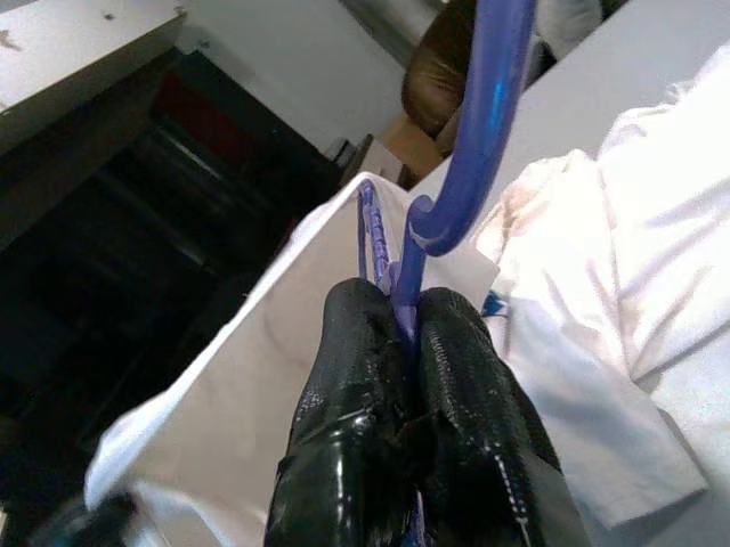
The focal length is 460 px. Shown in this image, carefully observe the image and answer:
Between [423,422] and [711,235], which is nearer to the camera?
[423,422]

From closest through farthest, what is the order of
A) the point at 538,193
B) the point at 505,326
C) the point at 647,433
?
the point at 647,433, the point at 505,326, the point at 538,193

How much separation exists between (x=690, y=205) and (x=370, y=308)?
0.865ft

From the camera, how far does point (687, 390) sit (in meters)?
0.222

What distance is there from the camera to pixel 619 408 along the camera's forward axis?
0.780ft

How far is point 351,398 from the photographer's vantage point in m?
0.060

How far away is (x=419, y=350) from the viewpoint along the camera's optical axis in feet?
0.250

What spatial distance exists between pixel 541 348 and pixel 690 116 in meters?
0.186

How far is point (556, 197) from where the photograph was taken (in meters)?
0.354

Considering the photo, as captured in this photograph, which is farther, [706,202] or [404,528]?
[706,202]

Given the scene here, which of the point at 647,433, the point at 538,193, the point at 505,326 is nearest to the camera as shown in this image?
the point at 647,433

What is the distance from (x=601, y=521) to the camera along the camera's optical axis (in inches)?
8.45

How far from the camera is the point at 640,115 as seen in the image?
0.335m

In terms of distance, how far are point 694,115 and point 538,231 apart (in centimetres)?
12.0

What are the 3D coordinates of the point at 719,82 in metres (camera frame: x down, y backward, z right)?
(-0.120, -0.292, 0.230)

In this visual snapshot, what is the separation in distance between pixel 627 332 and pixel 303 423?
0.824 feet

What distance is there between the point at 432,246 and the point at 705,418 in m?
0.218

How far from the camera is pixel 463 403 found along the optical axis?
61 mm

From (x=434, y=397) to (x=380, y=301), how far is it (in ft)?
0.075

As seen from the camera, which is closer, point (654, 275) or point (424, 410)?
point (424, 410)

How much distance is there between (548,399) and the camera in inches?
9.53

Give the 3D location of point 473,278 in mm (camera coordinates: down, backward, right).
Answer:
(7, -275, 66)

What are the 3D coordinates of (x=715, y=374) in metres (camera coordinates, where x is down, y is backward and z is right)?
(0.051, -0.216, 0.169)
